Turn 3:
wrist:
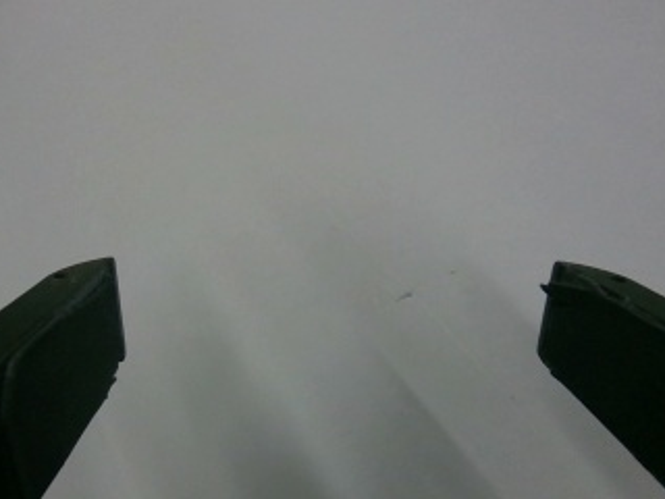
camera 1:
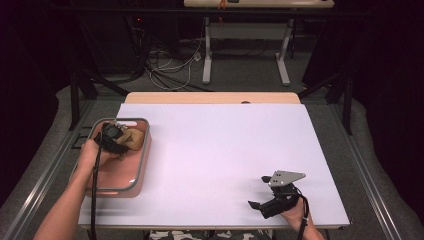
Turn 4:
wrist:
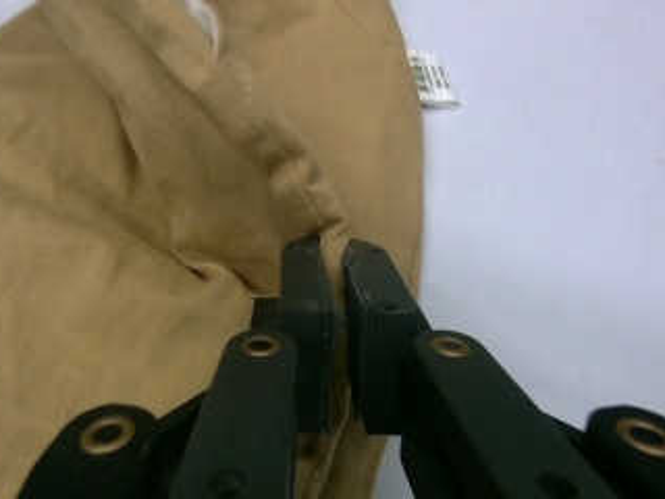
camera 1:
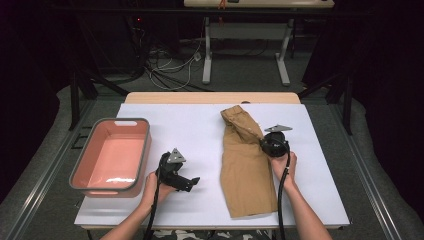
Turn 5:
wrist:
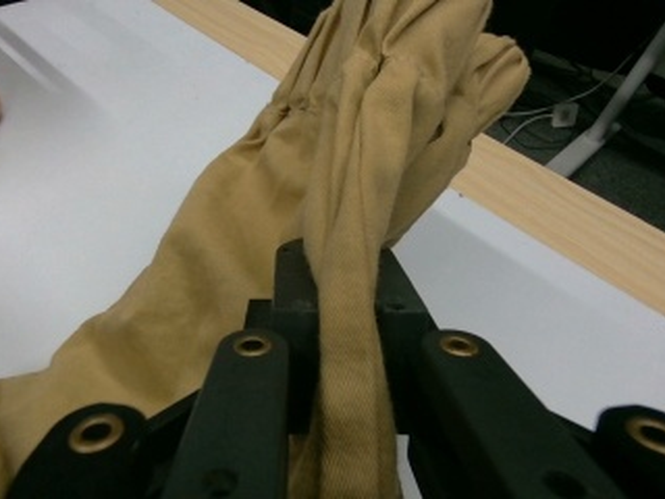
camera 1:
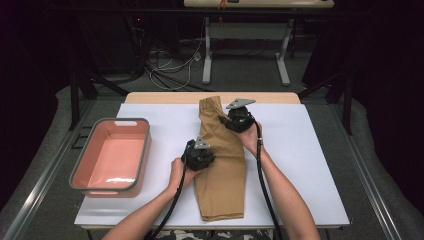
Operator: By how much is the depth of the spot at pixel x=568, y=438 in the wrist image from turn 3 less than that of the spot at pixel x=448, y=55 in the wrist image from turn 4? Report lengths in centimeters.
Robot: 5.6
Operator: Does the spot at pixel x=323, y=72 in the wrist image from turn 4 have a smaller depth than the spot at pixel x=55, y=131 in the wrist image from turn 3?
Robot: yes
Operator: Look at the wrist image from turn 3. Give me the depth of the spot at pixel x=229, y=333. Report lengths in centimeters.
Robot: 14.4
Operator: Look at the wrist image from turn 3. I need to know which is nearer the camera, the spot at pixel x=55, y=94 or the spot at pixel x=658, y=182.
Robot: spot at pixel x=658, y=182
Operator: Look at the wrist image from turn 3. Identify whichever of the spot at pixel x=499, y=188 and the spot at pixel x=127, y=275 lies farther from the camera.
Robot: spot at pixel x=499, y=188
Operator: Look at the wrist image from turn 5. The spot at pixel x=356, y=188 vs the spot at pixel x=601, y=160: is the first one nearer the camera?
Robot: yes
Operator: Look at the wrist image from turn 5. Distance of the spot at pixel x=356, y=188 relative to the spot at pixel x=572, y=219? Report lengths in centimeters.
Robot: 27.2
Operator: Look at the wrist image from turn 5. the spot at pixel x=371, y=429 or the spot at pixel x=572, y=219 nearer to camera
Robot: spot at pixel x=371, y=429
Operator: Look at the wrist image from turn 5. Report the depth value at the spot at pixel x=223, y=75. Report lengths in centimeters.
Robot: 33.9
